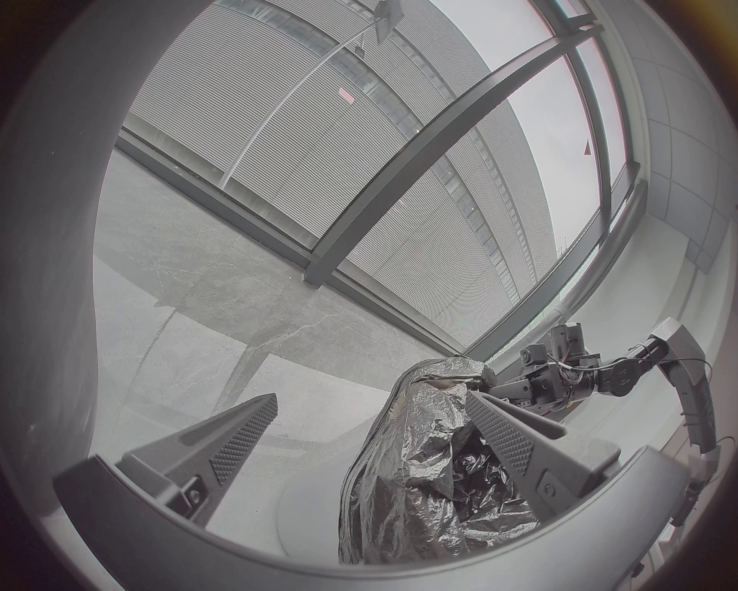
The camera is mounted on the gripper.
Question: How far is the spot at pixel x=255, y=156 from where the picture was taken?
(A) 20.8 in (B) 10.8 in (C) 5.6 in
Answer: (A) 20.8 in

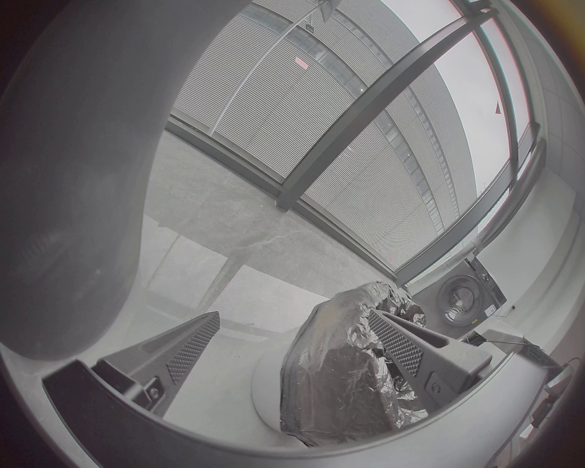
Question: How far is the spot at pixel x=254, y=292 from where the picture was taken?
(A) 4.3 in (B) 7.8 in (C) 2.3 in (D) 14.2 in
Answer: (D) 14.2 in

